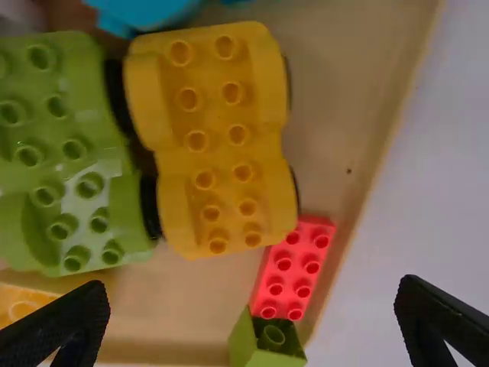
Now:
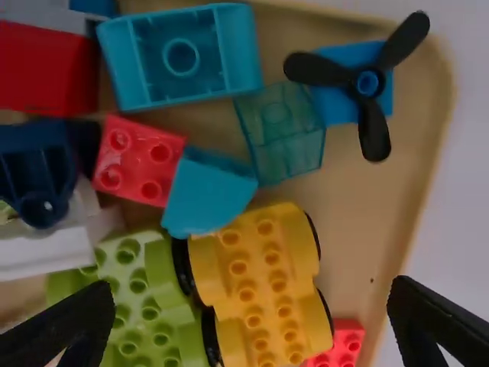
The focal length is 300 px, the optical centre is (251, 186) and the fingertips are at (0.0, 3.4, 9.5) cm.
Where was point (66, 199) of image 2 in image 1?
out of view
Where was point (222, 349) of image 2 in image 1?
[164, 214]
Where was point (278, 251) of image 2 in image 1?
[240, 85]
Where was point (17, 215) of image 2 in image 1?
out of view
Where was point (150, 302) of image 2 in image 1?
[75, 132]
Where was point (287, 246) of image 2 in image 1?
[252, 81]
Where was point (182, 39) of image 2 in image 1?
out of view
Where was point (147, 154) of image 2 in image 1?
out of view
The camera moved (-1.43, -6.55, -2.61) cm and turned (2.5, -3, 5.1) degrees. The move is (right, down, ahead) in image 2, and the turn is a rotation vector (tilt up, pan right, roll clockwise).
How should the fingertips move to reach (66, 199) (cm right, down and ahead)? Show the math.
In image 1: out of view, so can't triangulate
Depth ≈ 11.5 cm
Right of the camera = (x − centre x) × depth / focal length = (66 − 251) × 11.5 / 300 = -7.1 cm
Down from the camera = (y − centre y) × depth / focal length = (199 − 186) × 11.5 / 300 = 0.5 cm
From the fingertips = (right, down, depth) − fingertips = (-7.1, 0.5, 11.5) − (0.0, 3.4, 9.5) = (-7.1, -2.9, 2.0) cm
Would the fingertips close on that exact spot? no
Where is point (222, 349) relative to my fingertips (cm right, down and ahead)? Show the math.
In image 1: (164, 214)
Lens distortion: small
Corrected for the turn = (164, 214) rotated by (-2.5, 3, -5.1) degrees = (184, 234)
Shift in y = 234 − 349 = -115 px
Pixels from centre = 234 − 186 = 48 px
Depth = (focal length × move down − pixels from centre × move ahead) / shift = (300 × (-6.55) − 48 × (-2.61)) / (-115) = (-1965 − (-125.28)) / (-115) = -1839.72 / (-115) = 16.0 cm
Right of the camera = (x − centre x) × depth / focal length = (222 − 251) × 16.0 / 300 = -1.5 cm
Down from the camera = (y − centre y) × depth / focal length = (349 − 186) × 16.0 / 300 = 8.7 cm
From the fingertips = (right, down, depth) − fingertips = (-1.5, 8.7, 16.0) − (0.0, 3.4, 9.5) = (-1.5, 5.3, 6.5) cm
Would the fingertips close on that exact spot? no
